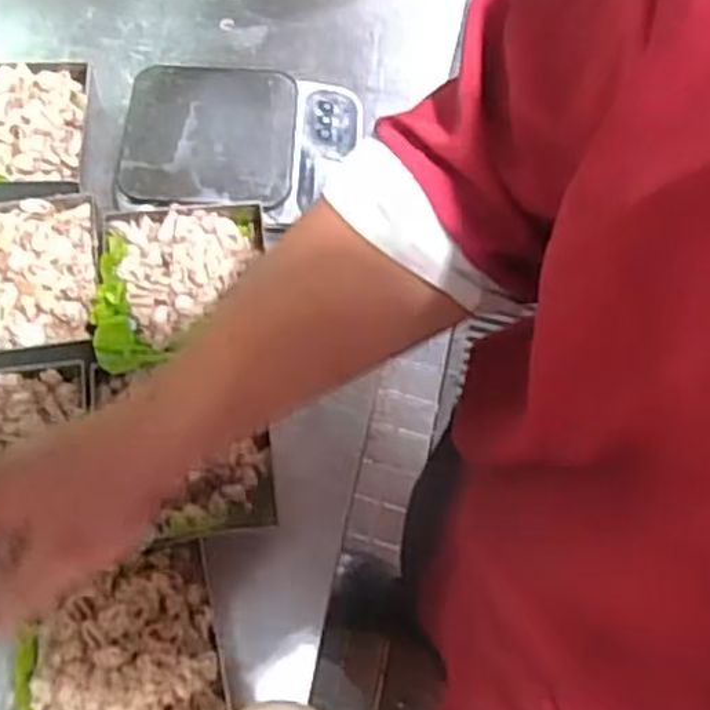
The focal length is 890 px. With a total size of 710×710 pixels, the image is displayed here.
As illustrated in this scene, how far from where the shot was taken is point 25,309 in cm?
62.2

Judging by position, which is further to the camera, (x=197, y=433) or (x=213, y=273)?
(x=213, y=273)

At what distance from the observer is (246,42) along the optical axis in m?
0.81

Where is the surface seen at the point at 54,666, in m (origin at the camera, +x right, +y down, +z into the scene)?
(-0.178, 0.181, 0.525)

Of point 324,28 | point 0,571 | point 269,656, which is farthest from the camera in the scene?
point 324,28

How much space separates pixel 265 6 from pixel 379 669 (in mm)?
952

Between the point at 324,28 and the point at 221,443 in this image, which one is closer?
the point at 221,443

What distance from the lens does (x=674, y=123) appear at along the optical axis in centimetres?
27.0

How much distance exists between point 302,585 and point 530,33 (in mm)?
400

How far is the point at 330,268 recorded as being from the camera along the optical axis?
16.17 inches

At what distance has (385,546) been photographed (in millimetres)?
1401

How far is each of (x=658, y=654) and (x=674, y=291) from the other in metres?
0.12

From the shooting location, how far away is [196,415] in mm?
408

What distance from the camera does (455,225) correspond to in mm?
406

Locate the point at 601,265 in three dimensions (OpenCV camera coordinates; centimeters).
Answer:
(7.8, -3.0, 30.1)

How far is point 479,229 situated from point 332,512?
298mm

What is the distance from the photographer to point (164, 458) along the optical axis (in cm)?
40.4

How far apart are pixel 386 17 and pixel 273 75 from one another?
5.95 inches

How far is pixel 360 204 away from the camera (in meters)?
0.42

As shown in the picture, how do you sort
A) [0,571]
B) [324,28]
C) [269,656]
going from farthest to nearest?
[324,28] > [269,656] > [0,571]

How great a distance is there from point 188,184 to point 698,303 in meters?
0.49

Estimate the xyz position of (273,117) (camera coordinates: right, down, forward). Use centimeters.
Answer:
(-6.8, -19.7, 72.2)

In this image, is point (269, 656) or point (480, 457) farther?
point (269, 656)
